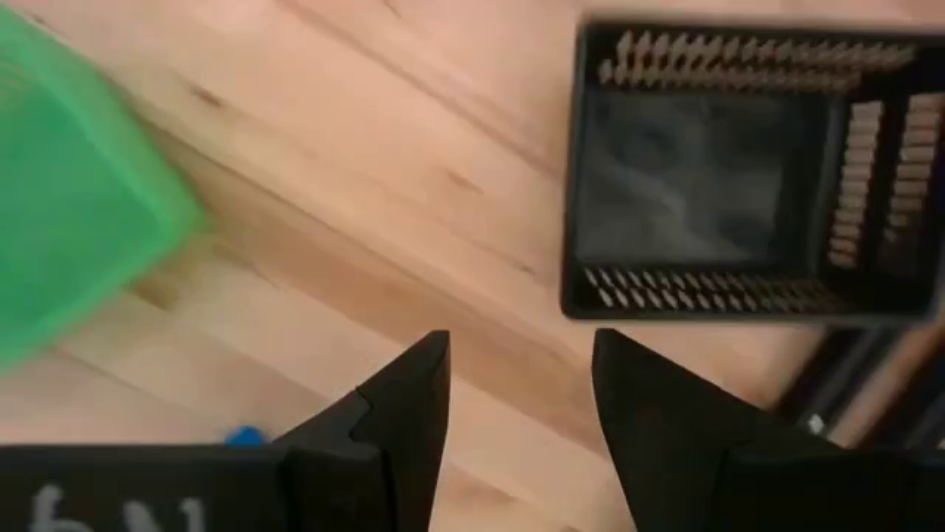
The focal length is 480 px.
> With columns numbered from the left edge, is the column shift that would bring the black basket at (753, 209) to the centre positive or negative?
negative
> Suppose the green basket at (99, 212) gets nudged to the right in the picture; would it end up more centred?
yes
